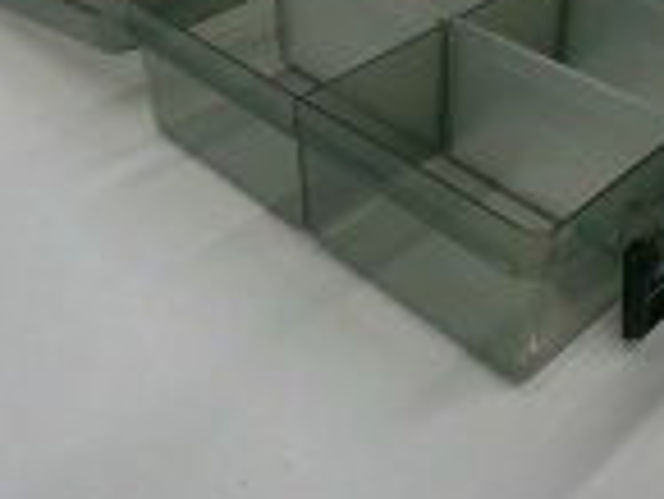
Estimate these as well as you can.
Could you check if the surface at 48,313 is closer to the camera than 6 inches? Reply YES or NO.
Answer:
NO
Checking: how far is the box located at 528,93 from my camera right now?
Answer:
approx. 8.7 inches
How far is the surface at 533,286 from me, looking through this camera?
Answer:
approx. 7.1 inches
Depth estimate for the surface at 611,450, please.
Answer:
approx. 7.4 inches
